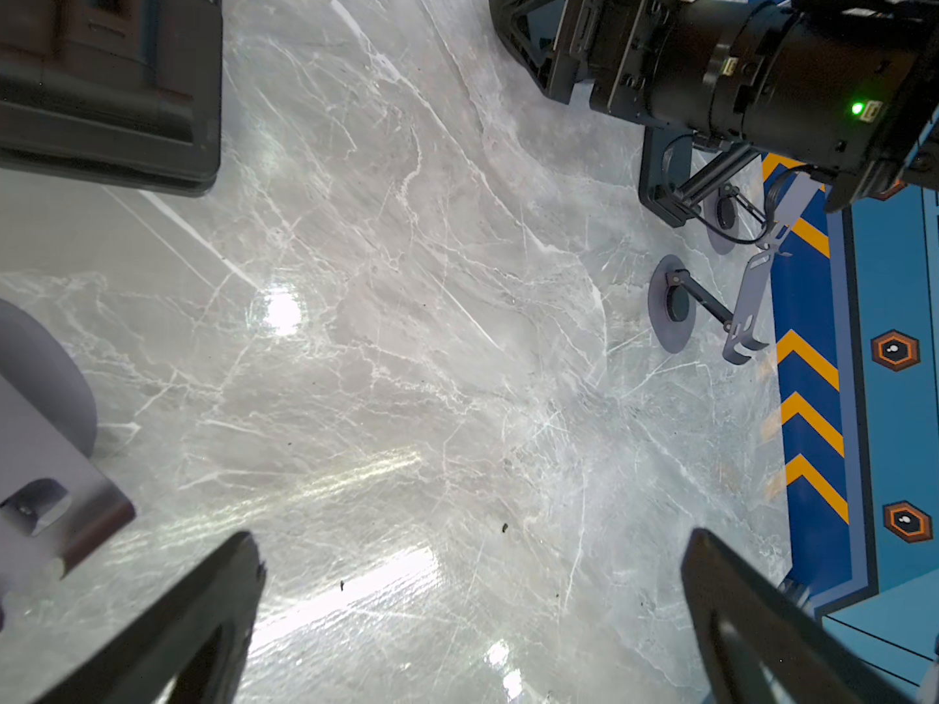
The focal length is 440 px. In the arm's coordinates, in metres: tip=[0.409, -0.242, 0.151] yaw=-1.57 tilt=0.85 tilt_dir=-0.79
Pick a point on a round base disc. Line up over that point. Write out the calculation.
Round base disc: at (672, 333)
Where the gripper would land: (290, 448)
Gap right in the picture ≈ 0.338 m
Gap up in the picture ≈ 0.053 m
Picture right, in the arm's axes = (cos(yaw), sin(yaw)) = (cos(-1.57), sin(-1.57)) = (0.001, -1.000)
Picture up, in the arm's axes = (-sin(yaw), cos(yaw)) = (1.000, 0.001)
Move = gap right × picture right + gap up × picture up = 0.338 × (0.001, -1.000) + 0.053 × (1.000, 0.001) = (0.053, -0.338) m
Goal = tip + move = (0.409, -0.242) + (0.053, -0.338) = (0.462, -0.580) m
Length of the move = √(0.053² + (-0.338)²) = 0.342 m
Lined up to begin with (within 0.02 m)? 0.342 ≥ 0.02, so no
